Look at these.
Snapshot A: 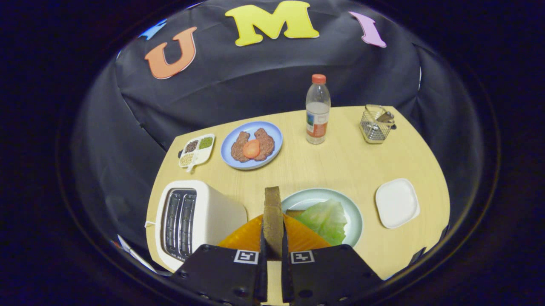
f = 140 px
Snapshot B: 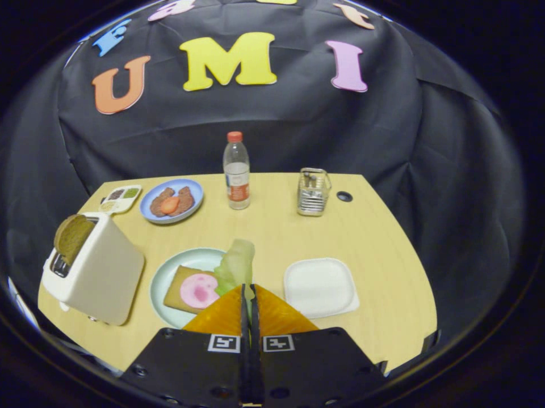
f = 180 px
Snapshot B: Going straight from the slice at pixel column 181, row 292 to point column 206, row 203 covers 322 mm.
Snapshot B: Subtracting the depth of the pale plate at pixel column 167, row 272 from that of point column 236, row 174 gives 117 mm.
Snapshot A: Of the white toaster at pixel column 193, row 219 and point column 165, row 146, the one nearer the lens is the white toaster at pixel column 193, row 219.
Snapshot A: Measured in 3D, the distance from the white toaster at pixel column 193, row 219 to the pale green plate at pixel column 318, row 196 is 254 mm.
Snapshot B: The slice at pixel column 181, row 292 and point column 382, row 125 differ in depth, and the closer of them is the slice at pixel column 181, row 292.
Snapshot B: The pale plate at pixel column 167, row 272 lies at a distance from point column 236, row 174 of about 300 mm.
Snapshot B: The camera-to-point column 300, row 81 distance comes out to 535 mm.
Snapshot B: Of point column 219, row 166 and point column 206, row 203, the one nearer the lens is point column 206, row 203.
